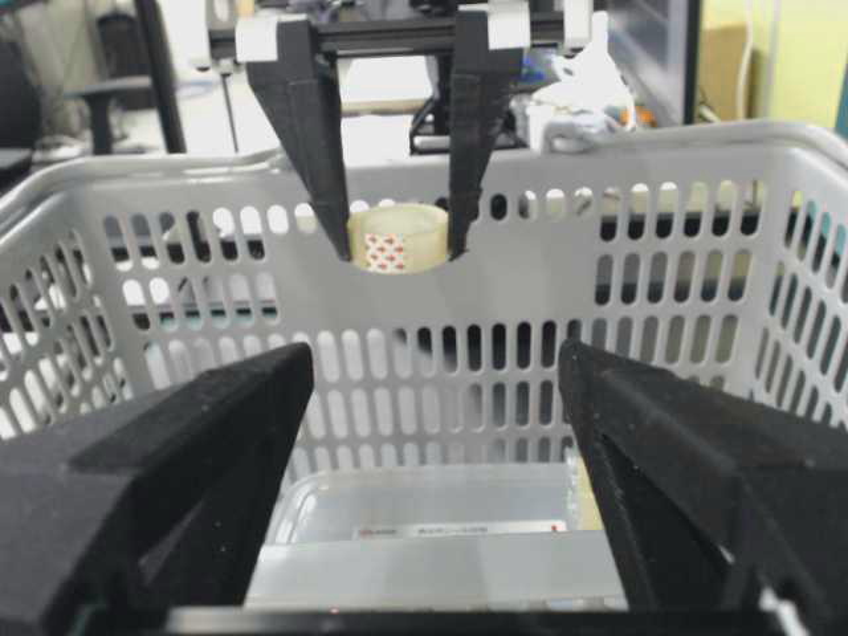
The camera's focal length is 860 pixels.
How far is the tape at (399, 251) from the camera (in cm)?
27.5
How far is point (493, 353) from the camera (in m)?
0.393
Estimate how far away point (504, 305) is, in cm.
39.4
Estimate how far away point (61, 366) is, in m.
0.370
